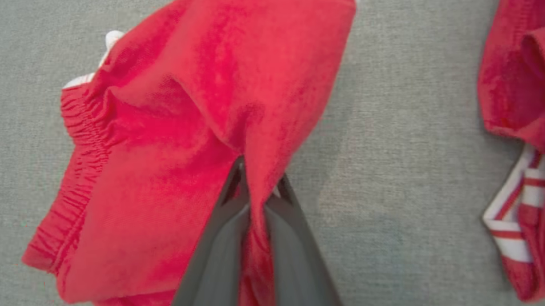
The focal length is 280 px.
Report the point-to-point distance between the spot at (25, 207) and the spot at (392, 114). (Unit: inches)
9 in
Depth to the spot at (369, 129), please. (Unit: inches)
6 in
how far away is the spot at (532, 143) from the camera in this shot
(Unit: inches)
5 in
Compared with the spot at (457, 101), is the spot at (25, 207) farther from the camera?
Yes
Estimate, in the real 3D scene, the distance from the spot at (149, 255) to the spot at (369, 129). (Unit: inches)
5 in
